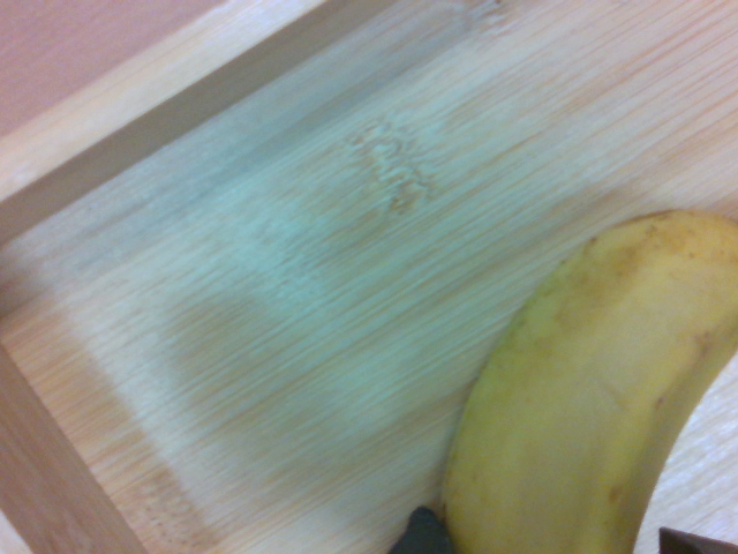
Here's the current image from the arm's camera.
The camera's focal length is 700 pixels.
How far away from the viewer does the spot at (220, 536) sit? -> 0.124 m
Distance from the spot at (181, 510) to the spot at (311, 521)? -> 0.023 m
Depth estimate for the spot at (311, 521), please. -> 0.124 m
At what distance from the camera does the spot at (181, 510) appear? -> 0.123 m
